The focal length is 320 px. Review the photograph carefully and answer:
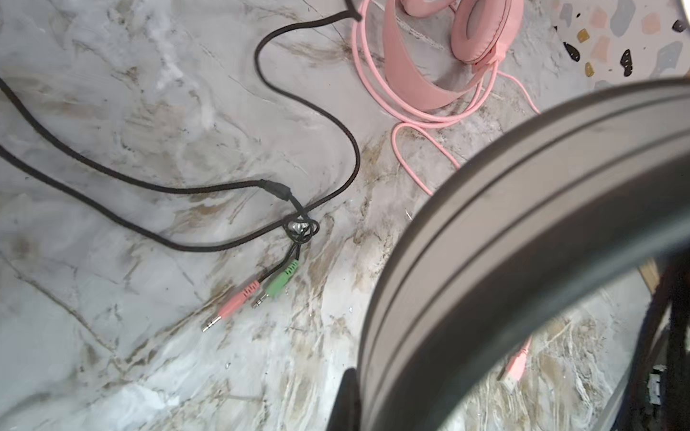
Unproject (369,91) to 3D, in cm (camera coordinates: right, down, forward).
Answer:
(2.9, -13.1, 36.0)

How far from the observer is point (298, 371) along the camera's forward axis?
0.877 feet

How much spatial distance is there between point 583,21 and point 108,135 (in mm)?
767

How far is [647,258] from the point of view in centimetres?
3.9

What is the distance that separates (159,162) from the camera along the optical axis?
270 mm

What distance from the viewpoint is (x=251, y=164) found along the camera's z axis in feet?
0.97

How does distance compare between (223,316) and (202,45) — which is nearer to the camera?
(223,316)

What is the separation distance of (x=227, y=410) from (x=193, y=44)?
287 millimetres

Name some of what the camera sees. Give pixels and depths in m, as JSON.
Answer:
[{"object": "pink headphones", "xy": [447, 4], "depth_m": 0.418}]

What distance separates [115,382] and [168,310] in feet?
0.16

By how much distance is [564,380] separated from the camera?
36.0 centimetres

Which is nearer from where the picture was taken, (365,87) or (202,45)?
(202,45)

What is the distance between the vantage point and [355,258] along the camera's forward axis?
30.7 cm

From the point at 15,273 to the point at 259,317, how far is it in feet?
0.49

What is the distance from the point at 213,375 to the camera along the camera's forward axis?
9.74 inches

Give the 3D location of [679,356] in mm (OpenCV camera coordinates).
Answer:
(108, 42, 93)

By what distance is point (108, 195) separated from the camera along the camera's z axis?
0.25 meters

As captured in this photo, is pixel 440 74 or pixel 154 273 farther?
pixel 440 74
